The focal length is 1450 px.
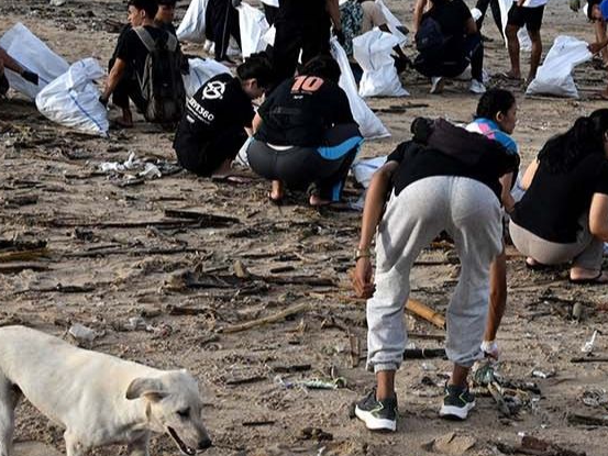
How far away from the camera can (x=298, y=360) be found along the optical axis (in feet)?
19.0

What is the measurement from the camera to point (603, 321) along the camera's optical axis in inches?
251

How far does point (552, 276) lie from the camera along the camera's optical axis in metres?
6.97

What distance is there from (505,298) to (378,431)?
2.68 feet

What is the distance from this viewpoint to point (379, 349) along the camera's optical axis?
16.7 feet

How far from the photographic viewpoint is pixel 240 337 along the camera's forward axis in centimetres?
605

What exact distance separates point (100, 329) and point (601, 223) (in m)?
2.27

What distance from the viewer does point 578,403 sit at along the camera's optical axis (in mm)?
5414

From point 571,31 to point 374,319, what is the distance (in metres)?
11.6

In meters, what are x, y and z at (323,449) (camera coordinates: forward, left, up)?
(4.95, -0.07, -0.75)

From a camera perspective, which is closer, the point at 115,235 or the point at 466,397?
the point at 466,397

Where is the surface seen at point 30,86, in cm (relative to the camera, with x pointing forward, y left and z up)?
(1050, 187, 100)

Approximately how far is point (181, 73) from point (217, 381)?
4742 millimetres

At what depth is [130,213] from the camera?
25.8 ft

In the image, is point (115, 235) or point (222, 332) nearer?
point (222, 332)

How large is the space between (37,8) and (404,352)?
11.3m

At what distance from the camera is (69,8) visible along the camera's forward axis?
15.9m

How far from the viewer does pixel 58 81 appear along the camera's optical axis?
9927mm

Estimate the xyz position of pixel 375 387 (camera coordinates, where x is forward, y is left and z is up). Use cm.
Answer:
(517, -26, -56)

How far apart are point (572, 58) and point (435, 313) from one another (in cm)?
578
